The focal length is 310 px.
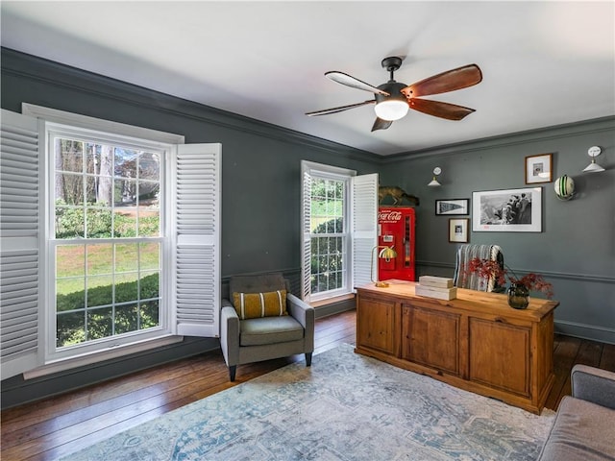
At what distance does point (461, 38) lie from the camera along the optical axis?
210cm

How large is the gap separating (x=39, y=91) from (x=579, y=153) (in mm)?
5594

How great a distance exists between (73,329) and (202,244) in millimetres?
1272

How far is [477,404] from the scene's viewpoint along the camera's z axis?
2391 mm

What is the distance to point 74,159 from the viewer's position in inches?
105

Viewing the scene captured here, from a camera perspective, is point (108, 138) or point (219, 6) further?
point (108, 138)

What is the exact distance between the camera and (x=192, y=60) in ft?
7.91

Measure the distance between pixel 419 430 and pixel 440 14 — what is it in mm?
2652

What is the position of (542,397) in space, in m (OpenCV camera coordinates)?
(1.79, 1.27, 2.37)

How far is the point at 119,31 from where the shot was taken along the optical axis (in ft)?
6.72

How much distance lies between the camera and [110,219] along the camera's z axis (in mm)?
2895

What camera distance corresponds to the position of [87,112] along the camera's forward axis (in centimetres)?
265

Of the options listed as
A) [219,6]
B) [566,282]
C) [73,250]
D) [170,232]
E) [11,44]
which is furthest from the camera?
[566,282]

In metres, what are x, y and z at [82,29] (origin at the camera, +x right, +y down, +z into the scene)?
(-1.47, -1.31, 2.03)

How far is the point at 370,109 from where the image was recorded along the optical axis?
335 centimetres

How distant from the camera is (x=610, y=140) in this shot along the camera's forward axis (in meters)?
3.64

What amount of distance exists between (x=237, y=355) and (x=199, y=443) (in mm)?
818

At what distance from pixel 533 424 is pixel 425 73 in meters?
2.75

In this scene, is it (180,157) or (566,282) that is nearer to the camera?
(180,157)

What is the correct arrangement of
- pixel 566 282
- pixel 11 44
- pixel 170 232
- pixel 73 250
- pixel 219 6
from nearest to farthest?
1. pixel 219 6
2. pixel 11 44
3. pixel 73 250
4. pixel 170 232
5. pixel 566 282

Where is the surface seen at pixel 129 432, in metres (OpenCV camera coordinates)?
(-1.19, 1.35, 2.08)

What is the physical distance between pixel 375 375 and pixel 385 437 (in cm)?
84
